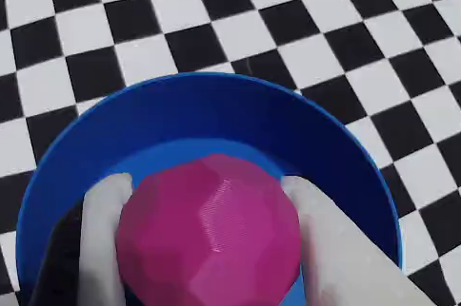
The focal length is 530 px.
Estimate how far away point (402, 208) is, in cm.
17.4
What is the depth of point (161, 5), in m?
0.21
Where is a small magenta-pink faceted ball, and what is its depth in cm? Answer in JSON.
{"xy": [209, 239], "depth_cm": 7.7}
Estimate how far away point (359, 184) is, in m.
0.14
